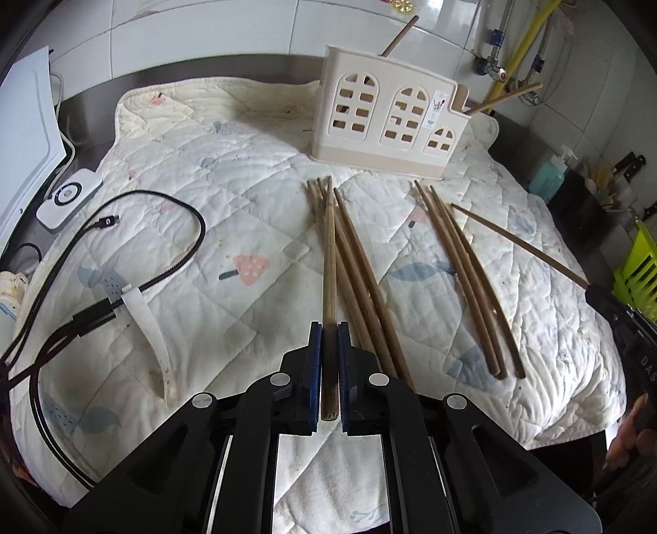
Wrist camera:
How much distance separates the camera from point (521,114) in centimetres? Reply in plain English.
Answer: Point (521,114) sits 44.1 centimetres from the camera.
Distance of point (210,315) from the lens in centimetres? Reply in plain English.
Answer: Point (210,315) lies at roughly 15.0 centimetres from the camera.
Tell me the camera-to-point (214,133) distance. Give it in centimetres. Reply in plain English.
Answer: The range from the camera to point (214,133) is 29.8 centimetres.
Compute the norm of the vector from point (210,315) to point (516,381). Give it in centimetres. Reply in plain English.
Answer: In the real scene, point (210,315) and point (516,381) are separated by 24.5 centimetres, point to point.
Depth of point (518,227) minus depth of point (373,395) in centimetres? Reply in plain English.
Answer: The camera's distance to point (518,227) is greater than its distance to point (373,395) by 22.7 centimetres.
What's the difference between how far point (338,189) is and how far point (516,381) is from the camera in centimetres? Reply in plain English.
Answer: With point (516,381) set to zero depth, point (338,189) sits at 10.4 centimetres.
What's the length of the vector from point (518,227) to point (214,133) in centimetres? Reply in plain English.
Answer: The segment joining point (518,227) and point (214,133) has a length of 46.5 centimetres.
